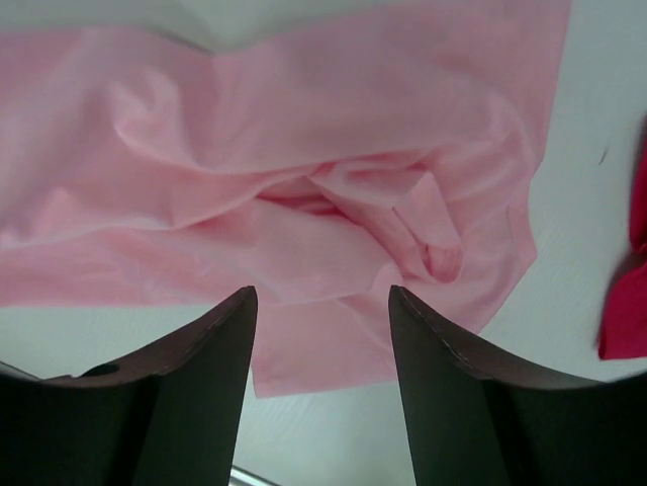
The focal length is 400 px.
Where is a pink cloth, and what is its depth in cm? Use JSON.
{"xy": [342, 159], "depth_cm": 27.3}
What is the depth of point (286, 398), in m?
0.371
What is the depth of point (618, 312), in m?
0.311
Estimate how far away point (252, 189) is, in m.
0.281
